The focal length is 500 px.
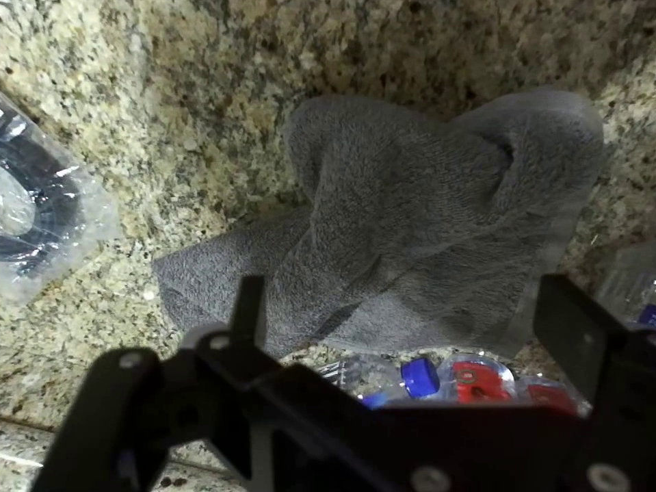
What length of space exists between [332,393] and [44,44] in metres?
0.350

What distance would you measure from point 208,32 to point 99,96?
96 millimetres

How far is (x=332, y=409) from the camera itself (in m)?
0.086

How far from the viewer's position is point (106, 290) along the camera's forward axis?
17.95 inches

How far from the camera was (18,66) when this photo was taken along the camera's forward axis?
344 millimetres

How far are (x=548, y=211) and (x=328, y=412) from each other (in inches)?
12.01

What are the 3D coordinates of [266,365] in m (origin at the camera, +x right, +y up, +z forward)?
(-0.013, -0.025, 0.105)

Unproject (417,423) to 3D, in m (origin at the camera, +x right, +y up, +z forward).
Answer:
(0.016, -0.032, 0.091)

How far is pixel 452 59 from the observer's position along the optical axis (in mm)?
317

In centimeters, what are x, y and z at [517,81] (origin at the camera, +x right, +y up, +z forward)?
(11.9, 10.3, 32.1)

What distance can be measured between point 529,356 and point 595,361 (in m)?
0.346

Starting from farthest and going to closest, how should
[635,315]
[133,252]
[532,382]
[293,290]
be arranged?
[532,382], [133,252], [635,315], [293,290]

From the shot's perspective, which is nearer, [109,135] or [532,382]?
[109,135]

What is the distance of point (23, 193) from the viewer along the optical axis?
388mm

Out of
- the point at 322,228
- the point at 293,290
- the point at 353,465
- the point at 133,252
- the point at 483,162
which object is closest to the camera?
the point at 353,465

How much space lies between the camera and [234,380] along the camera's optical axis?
0.100 metres

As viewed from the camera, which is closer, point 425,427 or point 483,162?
point 425,427

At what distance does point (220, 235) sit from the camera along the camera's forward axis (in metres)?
0.402

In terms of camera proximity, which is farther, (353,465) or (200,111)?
(200,111)

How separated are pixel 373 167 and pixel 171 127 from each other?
0.522ft

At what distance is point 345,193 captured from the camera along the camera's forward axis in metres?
0.302

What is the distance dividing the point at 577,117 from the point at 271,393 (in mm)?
259

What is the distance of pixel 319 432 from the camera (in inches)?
3.18
